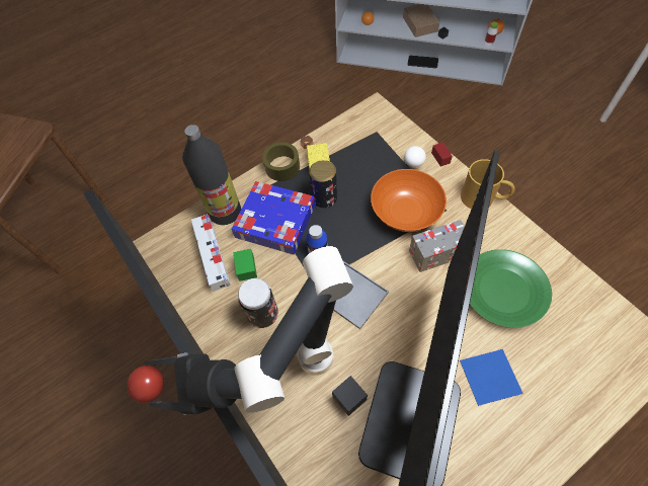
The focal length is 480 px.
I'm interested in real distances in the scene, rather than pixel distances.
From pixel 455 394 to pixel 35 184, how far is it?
2105mm

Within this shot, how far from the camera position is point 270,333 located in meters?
1.104

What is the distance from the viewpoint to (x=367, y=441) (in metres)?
0.973

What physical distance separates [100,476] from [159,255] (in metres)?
0.895

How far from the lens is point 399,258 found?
46.62 inches

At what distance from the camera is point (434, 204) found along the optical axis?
1230mm

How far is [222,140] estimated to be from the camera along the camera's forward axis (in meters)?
2.293

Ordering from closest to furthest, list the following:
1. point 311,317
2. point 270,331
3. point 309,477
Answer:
point 311,317, point 309,477, point 270,331

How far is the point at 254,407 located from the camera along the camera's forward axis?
2.247 feet

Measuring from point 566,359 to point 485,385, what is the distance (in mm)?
185

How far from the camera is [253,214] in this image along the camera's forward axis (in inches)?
47.81

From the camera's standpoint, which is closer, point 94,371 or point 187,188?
point 94,371

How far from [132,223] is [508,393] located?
1672 millimetres

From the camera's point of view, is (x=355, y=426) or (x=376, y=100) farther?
(x=376, y=100)

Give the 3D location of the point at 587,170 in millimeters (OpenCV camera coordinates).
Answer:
(1124, -309, 2103)

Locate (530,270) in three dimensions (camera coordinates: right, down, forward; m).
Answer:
(0.477, 0.065, 1.137)

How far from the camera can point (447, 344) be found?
2.099 ft
